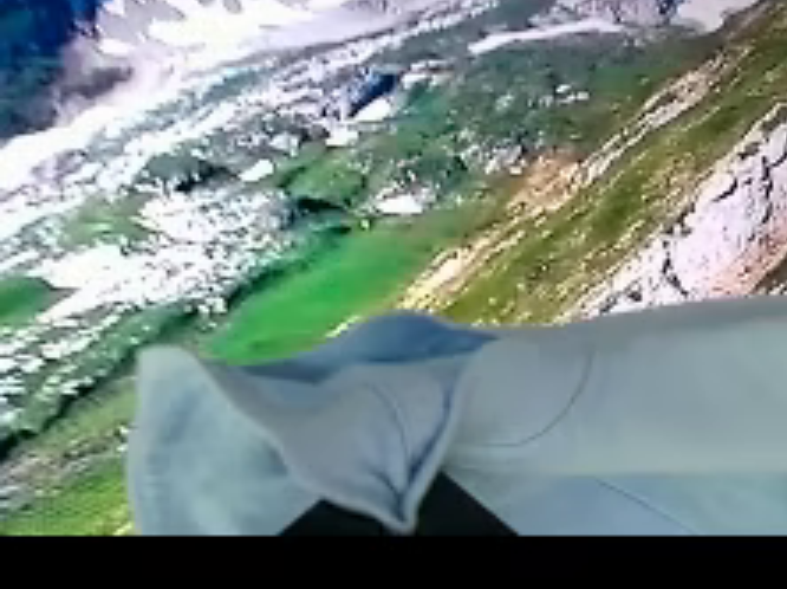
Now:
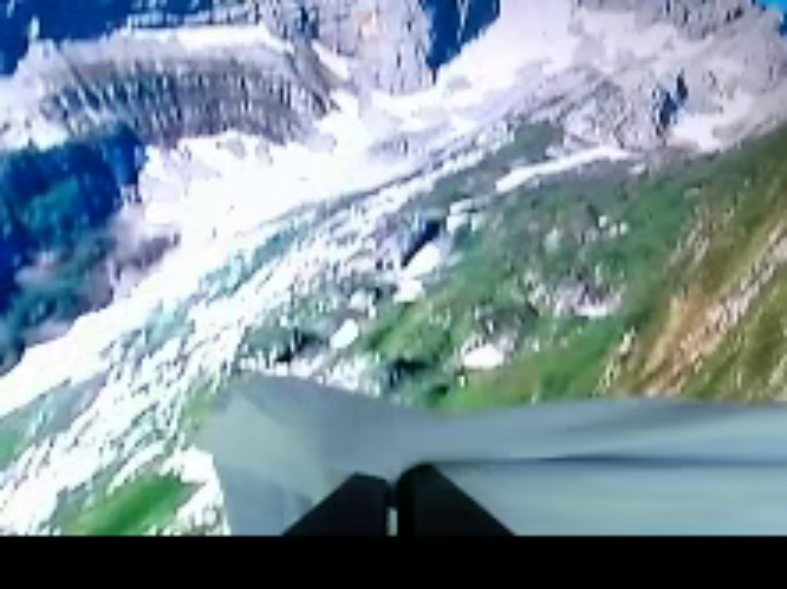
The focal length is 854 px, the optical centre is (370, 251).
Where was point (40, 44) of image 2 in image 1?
out of view
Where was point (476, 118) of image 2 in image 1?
out of view
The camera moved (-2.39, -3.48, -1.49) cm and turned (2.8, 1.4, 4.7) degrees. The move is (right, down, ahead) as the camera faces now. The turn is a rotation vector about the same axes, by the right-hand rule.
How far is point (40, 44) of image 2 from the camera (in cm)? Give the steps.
Same point in image 1: out of view, so can't triangulate
Depth ≈ 30.9 cm
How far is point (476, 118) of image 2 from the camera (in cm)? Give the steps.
Same point in image 1: out of view, so can't triangulate
Depth ≈ 35.2 cm
